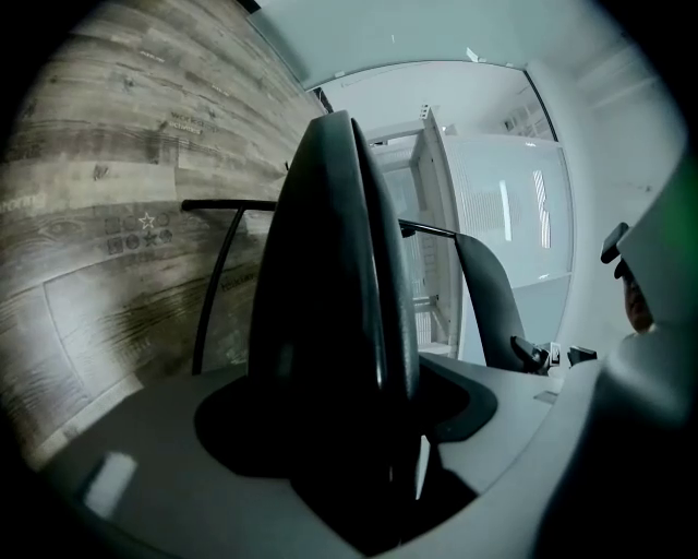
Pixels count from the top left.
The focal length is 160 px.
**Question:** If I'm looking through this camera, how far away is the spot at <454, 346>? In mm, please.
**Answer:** Roughly 773 mm from the viewpoint.

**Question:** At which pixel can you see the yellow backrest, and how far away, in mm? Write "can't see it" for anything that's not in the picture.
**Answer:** can't see it

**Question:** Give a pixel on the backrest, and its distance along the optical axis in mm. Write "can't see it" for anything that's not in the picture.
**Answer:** <490, 296>, 360 mm

